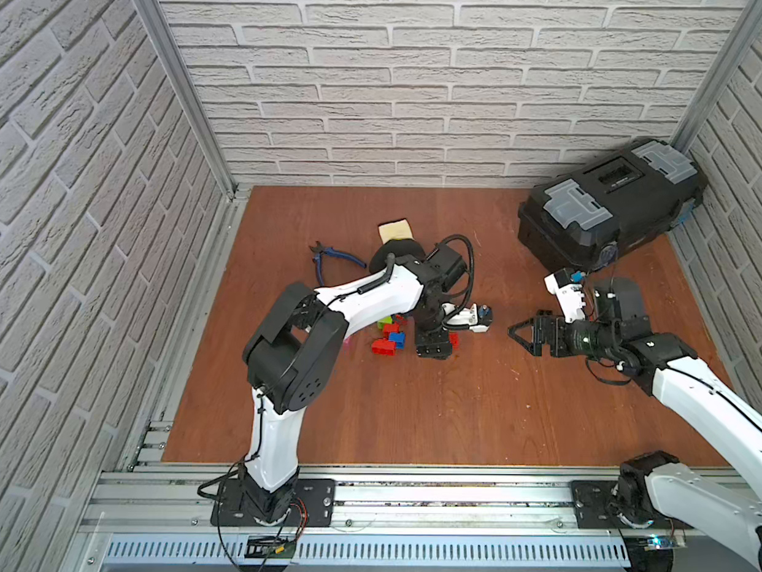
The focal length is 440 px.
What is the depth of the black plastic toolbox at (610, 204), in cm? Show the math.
Edge pixels: (590, 163), (631, 244)
Real span ≈ 21.2 cm
Span in the image = √((631 − 590)² + (244 − 163)²) = 91 px
Depth = focal length × real span ÷ span in the image = 440 × 21.2 ÷ 91 = 102.5 cm
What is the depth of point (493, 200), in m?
1.209
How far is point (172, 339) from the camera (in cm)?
99.2
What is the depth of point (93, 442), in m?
0.760
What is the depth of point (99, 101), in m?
0.754
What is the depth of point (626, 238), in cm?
95.1
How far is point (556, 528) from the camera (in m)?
0.738
